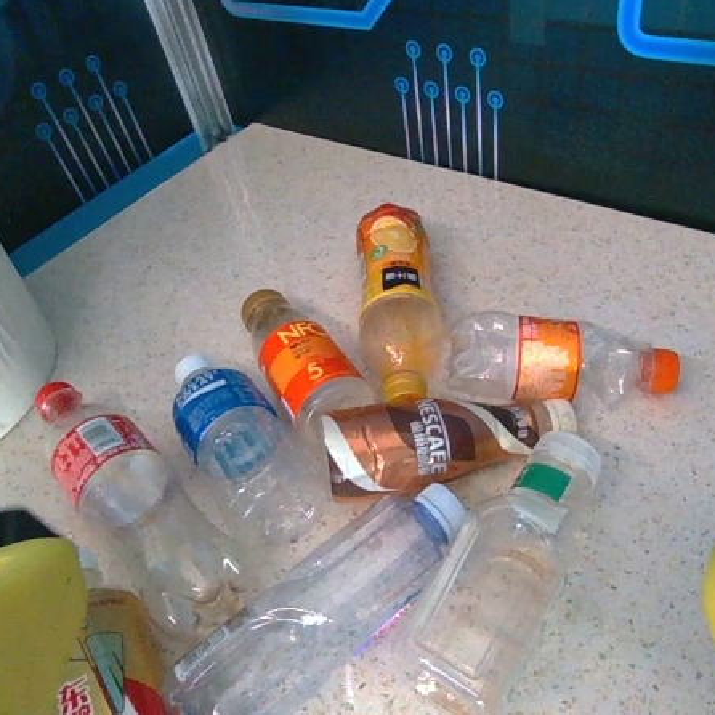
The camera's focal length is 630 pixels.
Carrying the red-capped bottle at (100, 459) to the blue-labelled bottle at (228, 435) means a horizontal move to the right in the frame.
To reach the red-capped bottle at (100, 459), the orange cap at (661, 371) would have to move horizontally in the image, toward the left.
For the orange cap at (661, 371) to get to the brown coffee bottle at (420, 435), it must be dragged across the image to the left.
